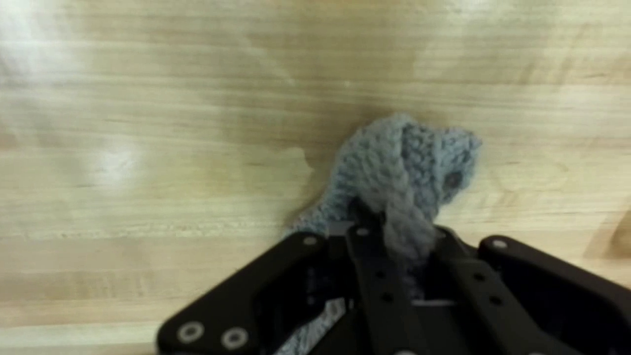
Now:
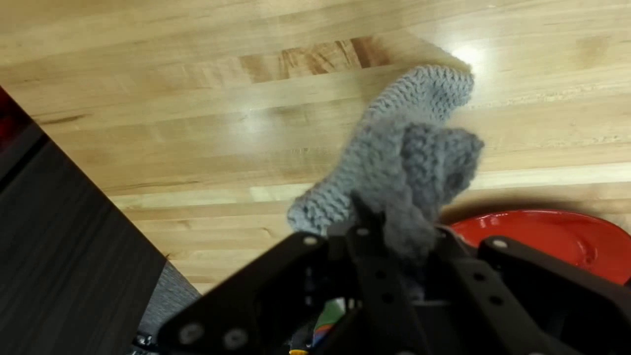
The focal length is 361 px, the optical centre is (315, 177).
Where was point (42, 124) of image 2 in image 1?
out of view
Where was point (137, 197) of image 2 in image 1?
out of view
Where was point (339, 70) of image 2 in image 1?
out of view
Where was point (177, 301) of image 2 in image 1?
out of view
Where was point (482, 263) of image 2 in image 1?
on the gripper
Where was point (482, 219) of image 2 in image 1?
out of view
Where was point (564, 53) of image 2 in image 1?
[167, 173]
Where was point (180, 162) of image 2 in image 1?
out of view
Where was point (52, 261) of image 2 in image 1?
out of view
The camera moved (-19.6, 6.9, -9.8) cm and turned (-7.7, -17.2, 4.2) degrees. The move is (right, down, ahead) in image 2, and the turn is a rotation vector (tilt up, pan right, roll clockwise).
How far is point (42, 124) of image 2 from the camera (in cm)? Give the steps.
Match in image 1: out of view, so can't triangulate
Depth ≈ 37.9 cm
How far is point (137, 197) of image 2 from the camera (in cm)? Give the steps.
Match in image 1: out of view, so can't triangulate
Depth ≈ 45.9 cm
